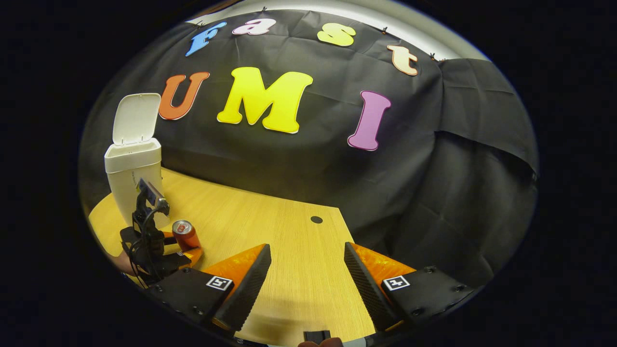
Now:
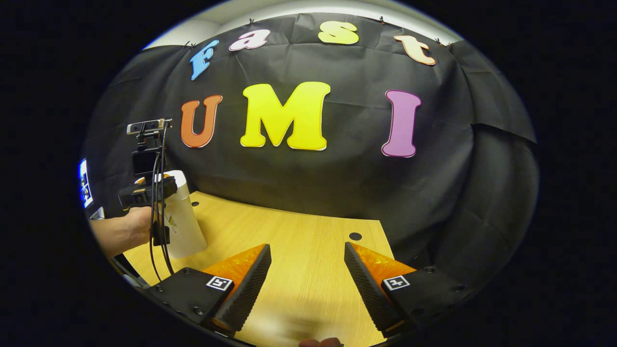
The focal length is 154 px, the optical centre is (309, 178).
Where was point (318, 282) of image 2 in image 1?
[283, 259]
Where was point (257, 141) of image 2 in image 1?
[234, 118]
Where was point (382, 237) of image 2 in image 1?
[341, 224]
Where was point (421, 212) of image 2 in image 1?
[378, 203]
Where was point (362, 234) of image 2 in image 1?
[323, 219]
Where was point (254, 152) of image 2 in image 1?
[229, 128]
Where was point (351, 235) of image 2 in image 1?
[312, 218]
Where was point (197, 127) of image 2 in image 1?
[177, 100]
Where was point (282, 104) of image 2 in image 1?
[266, 87]
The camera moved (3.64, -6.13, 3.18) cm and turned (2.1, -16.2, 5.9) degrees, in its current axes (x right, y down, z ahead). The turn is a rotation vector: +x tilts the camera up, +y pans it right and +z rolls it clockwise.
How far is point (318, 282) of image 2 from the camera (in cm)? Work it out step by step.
In image 1: (283, 259)
Lens distortion: too large to triangulate
Estimated depth ≈ 36.9 cm
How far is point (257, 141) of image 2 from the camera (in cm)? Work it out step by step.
In image 1: (234, 118)
Lens distortion: too large to triangulate
Estimated depth ≈ 59.6 cm
